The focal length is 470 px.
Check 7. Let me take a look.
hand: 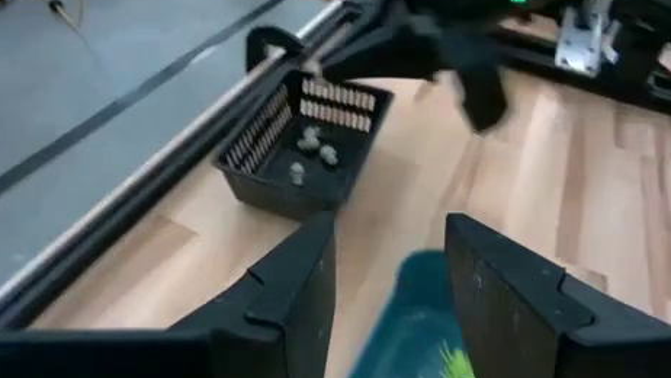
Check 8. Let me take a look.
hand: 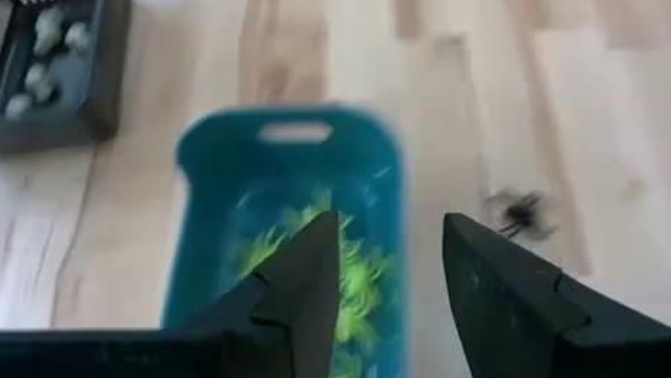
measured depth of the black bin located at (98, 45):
264 mm
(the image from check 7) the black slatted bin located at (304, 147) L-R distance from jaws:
Left: 55 mm
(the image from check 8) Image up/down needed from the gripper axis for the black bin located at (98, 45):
Up
